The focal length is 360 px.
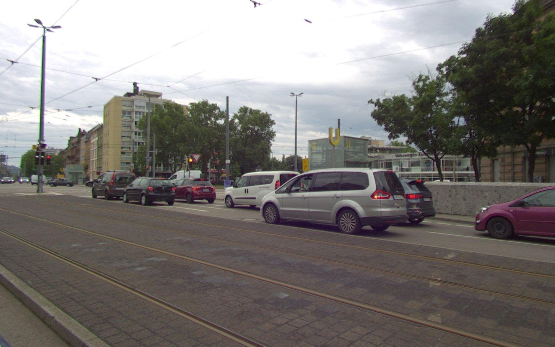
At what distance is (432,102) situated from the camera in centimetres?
3011

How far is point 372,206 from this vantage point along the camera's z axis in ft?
28.6

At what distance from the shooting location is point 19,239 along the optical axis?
7.89 metres

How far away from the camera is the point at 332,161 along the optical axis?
21197 millimetres

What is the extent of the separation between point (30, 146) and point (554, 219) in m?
33.0

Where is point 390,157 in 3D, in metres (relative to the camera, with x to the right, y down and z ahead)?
(24.39, -3.37, 76.32)

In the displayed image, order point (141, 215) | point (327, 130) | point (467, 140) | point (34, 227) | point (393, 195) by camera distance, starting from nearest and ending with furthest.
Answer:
point (393, 195) → point (34, 227) → point (141, 215) → point (327, 130) → point (467, 140)

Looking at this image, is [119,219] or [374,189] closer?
[374,189]

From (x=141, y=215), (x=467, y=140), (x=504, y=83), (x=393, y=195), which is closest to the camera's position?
(x=393, y=195)

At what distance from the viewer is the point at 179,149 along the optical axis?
79947 mm

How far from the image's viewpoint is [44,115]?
3075 cm

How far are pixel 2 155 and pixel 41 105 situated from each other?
61960 millimetres

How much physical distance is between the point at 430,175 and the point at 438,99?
39.5 m

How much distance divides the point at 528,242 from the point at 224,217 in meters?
8.58

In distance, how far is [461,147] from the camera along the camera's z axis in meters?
27.9

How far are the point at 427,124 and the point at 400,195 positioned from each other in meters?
27.2

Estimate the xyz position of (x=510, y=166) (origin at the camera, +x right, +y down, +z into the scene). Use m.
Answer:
(21.74, -0.67, 33.03)

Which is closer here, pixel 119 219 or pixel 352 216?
pixel 352 216

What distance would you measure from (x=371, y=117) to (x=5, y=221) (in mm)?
30741

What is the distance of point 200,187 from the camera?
68.7 ft

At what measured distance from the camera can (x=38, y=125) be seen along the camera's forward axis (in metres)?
30.4

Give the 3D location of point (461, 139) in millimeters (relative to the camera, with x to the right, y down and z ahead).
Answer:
(14947, -2681, 28730)

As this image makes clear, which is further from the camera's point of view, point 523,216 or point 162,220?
point 162,220
